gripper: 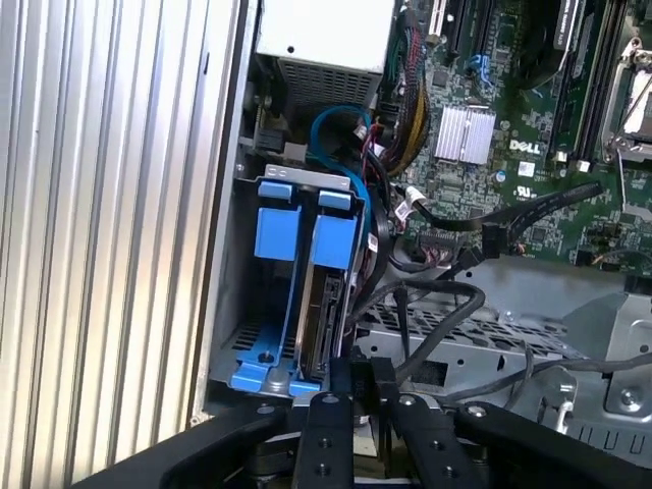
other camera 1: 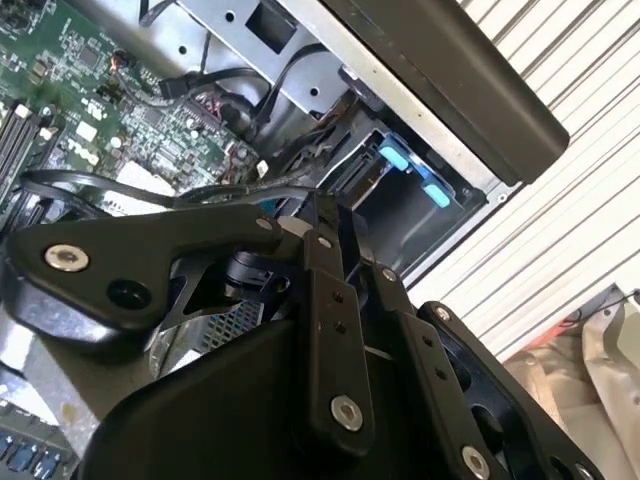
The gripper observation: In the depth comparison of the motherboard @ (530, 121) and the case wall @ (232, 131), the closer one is the case wall.
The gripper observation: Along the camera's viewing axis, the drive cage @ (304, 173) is 20.8 cm out.
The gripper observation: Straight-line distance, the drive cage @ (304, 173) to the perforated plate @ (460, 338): 17.2 cm.
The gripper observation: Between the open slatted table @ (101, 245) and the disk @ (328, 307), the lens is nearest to the disk.
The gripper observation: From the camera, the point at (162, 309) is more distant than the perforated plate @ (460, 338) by 7.8 cm.
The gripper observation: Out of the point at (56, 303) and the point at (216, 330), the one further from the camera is the point at (56, 303).
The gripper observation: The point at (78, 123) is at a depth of 34.9 cm.
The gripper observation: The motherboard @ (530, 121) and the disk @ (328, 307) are 24.9 cm apart.
